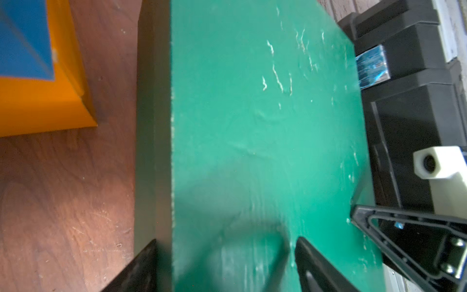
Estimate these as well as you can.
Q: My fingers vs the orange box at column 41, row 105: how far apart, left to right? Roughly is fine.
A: 11 cm to the left
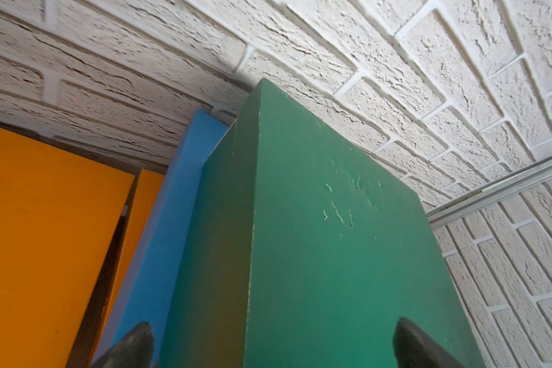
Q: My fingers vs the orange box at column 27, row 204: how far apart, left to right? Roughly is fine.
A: 27 cm to the left
